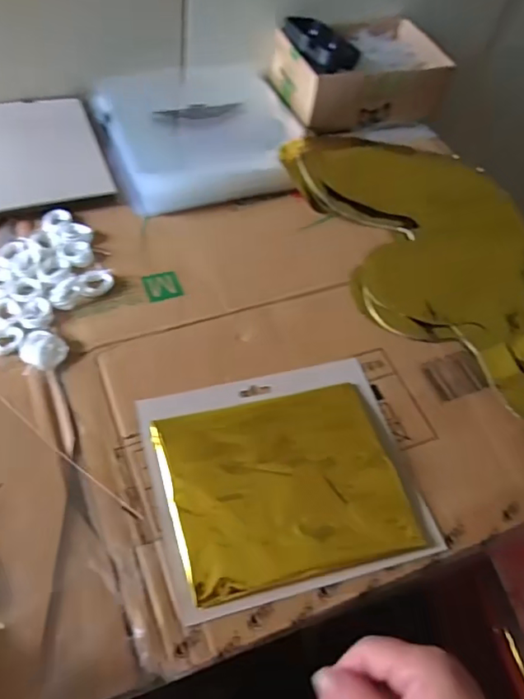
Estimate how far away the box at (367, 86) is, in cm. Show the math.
Opposite edges: (271, 85), (455, 64)
Physical size ≈ 23.4 cm
Size in the image = √((455 - 271)² + (85 - 64)²) = 185 px
Focal length ≈ 530 px
Depth = focal length × physical size / size in the image = 530 × 23.4 / 185 = 67.0 cm
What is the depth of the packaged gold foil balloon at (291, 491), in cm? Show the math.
Opposite edges: (158, 519), (400, 448)
Physical size ≈ 18.6 cm
Size in the image = √((400 - 158)² + (519 - 448)²) = 252 px
Depth = focal length × physical size / size in the image = 530 × 18.6 / 252 = 39.1 cm
